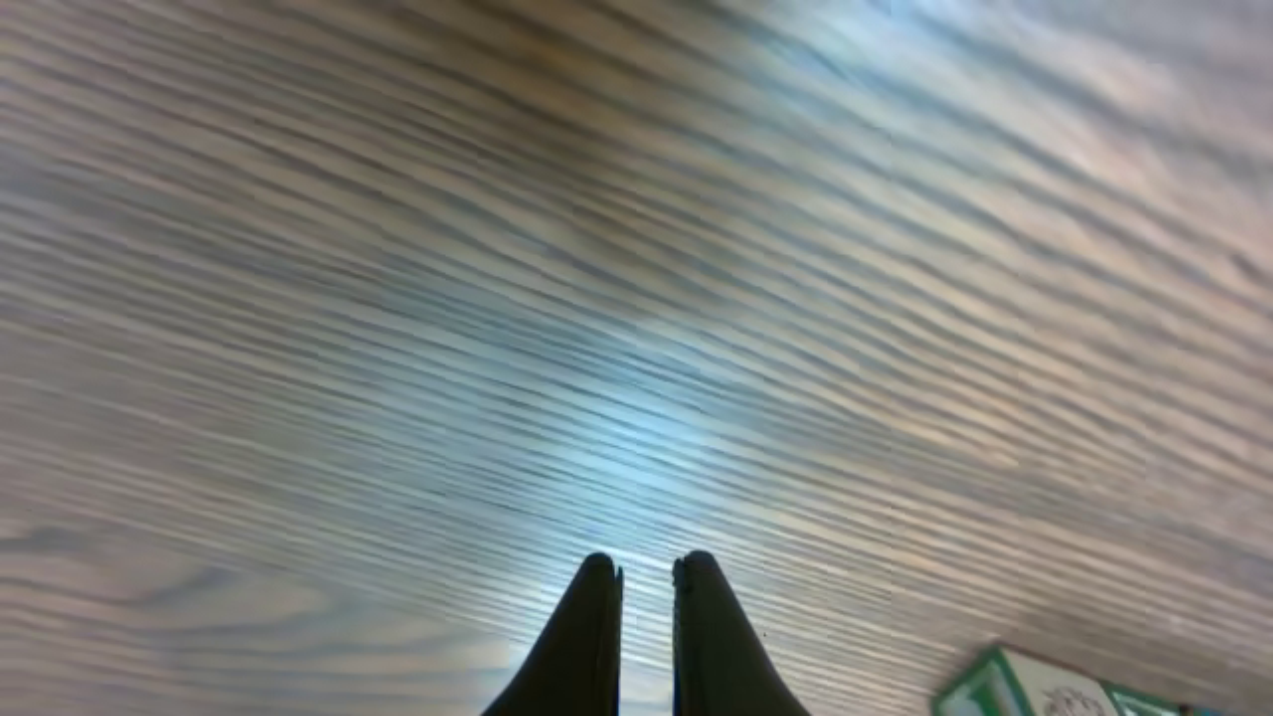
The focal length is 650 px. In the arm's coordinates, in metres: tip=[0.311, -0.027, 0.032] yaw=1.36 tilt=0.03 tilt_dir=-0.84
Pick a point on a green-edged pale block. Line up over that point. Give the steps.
Green-edged pale block: pixel (1019, 689)
Spot straight below the gripper: (639, 430)
Gap right in the picture ≈ 0.095 m
Gap up in the picture ≈ -0.071 m
Picture right, in the arm's axes = (cos(yaw), sin(yaw)) = (cos(1.36), sin(1.36)) = (0.209, 0.978)
Picture up, in the arm's axes = (-sin(yaw), cos(yaw)) = (-0.978, 0.209)
Move = gap right × picture right + gap up × picture up = 0.095 × (0.209, 0.978) + (-0.071) × (-0.978, 0.209) = (0.089, 0.078) m
New position = tip + move = (0.311, -0.027) + (0.089, 0.078) = (0.400, 0.051) m
Length of the move = √(0.089² + 0.078²) = 0.118 m
Lined up before the move (within 0.02 m)? 0.118 ≥ 0.02, so no
